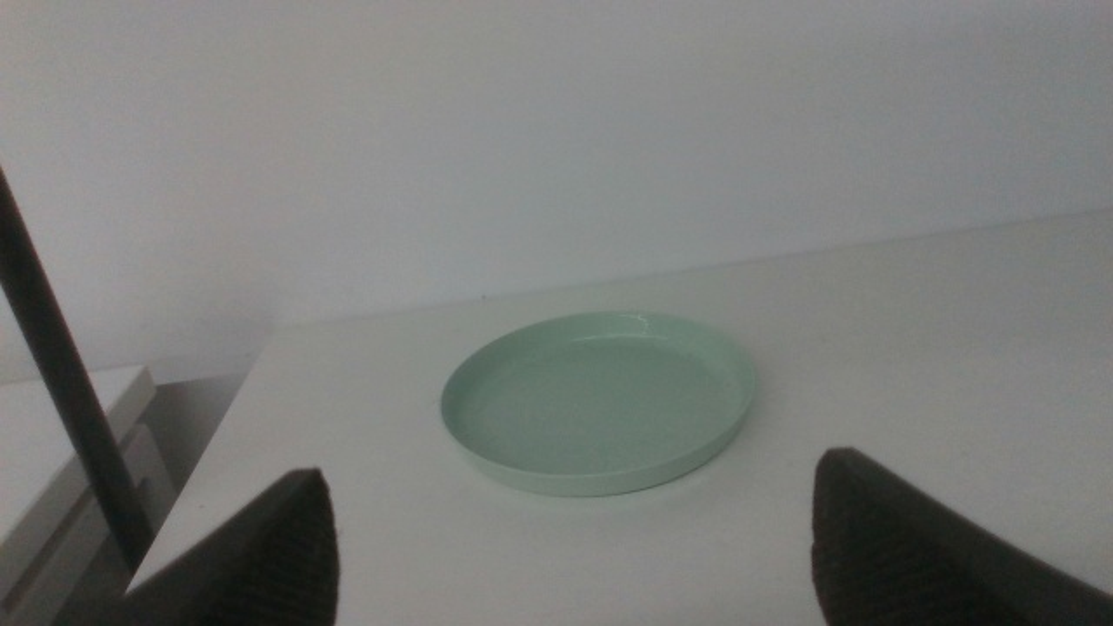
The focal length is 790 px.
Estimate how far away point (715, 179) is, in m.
0.60
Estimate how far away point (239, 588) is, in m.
0.09
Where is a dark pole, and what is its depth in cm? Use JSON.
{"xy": [28, 293], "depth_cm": 37.0}
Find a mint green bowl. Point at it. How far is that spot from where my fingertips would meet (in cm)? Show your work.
Where the fingertips would meet: at (589, 506), depth ≈ 11.9 cm
Mint green bowl: at (593, 406), depth ≈ 46.3 cm
Ahead = object depth - fingertip depth = 46.3 - 11.9 = 34.4 cm
Right of the fingertips ≈ 1.3 cm
Down from the fingertips ≈ 2.4 cm
Total distance = √(ahead² + right² + down²) = √(34.4² + 1.3² + 2.4²) = 34.5 cm
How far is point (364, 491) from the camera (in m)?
0.42
